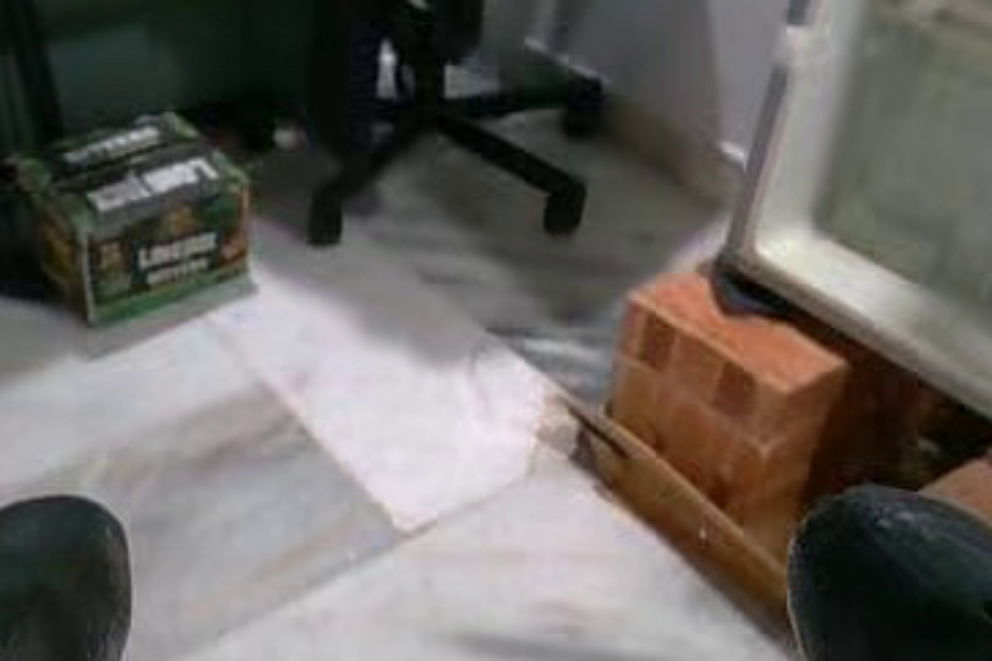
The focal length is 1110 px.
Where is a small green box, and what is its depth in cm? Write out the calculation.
Pixel: (140, 203)
Edges: (41, 248), (246, 182)
Span in pixels = √((246 - 41)² + (248 - 182)²) = 215 px
Actual span ≈ 25.6 cm
Depth = focal length × actual span / span in pixels = 1110 × 25.6 / 215 = 132.2 cm
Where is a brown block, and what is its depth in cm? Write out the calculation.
Pixel: (766, 378)
Edges: (631, 301), (827, 414)
Span in pixels = √((827 - 631)² + (414 - 301)²) = 226 px
Actual span ≈ 21.2 cm
Depth = focal length × actual span / span in pixels = 1110 × 21.2 / 226 = 104.1 cm
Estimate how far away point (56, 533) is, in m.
0.086
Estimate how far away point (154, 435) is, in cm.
120.4
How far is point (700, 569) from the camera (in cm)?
107.3
